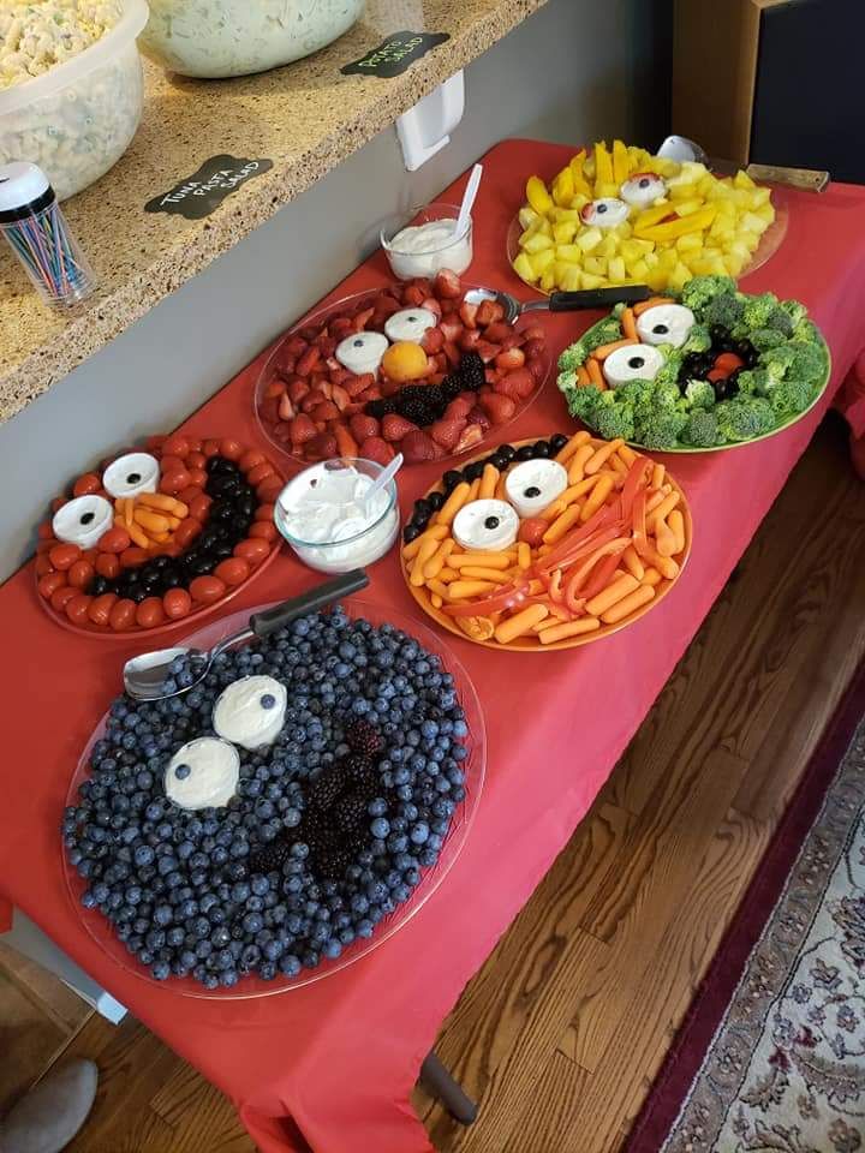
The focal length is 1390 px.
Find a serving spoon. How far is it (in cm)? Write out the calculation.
Pixel: (258, 626)
Opposite edges: (126, 688), (367, 575)
Size in pixels = √((367 - 126)² + (688 - 575)²) = 266 px
Real size ≈ 24.0 cm
Depth = focal length × real size / size in pixels = 1390 × 24.0 / 266 = 125.4 cm
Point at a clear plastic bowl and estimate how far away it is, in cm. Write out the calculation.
Pixel: (349, 545)
Opposite edges: (274, 519), (398, 526)
Size in pixels = √((398 - 274)² + (526 - 519)²) = 124 px
Real size ≈ 11.6 cm
Depth = focal length × real size / size in pixels = 1390 × 11.6 / 124 = 130.0 cm
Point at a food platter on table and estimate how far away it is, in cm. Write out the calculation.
Pixel: (254, 804)
Opposite edges: (95, 941), (470, 681)
Size in pixels = √((470 - 95)² + (941 - 681)²) = 456 px
Real size ≈ 36.9 cm
Depth = focal length × real size / size in pixels = 1390 × 36.9 / 456 = 112.5 cm
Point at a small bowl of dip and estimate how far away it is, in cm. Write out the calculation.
Pixel: (338, 515)
Opposite edges: (274, 512), (398, 518)
Size in pixels = √((398 - 274)² + (518 - 512)²) = 124 px
Real size ≈ 11.7 cm
Depth = focal length × real size / size in pixels = 1390 × 11.7 / 124 = 131.2 cm
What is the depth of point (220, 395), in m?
1.565
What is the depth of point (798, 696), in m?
1.758
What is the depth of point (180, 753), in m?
1.164
